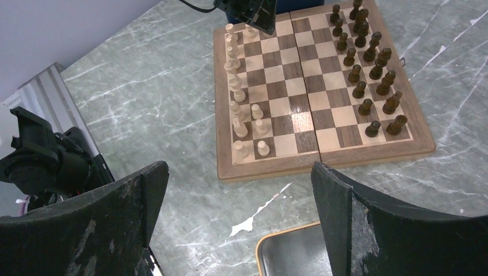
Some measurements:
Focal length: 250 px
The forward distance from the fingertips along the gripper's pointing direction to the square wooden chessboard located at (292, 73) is twenty-five centimetres.
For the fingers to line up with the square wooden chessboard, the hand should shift seven centimetres to the right.
